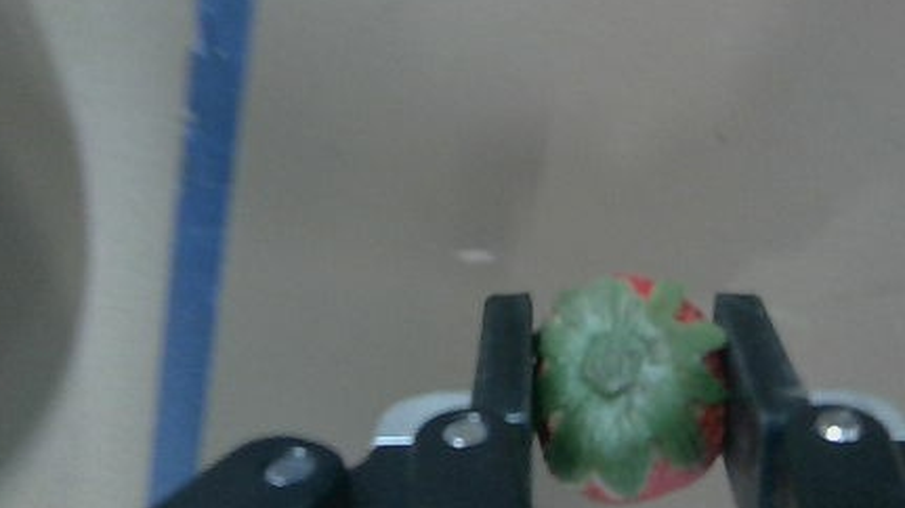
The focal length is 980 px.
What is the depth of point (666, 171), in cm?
17.7
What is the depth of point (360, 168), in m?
0.18
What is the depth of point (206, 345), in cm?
19.0
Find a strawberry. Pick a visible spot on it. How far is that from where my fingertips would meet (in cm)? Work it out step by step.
Where the fingertips would meet: pixel (625, 357), depth ≈ 15.9 cm
Strawberry: pixel (633, 393), depth ≈ 13.4 cm
Ahead = object depth - fingertip depth = 13.4 - 15.9 = -2.5 cm
Right of the fingertips ≈ -0.1 cm
Down from the fingertips ≈ -0.1 cm
Distance = √(ahead² + right² + down²) = √((-2.5)² + (-0.1)² + (-0.1)²) = 2.5 cm
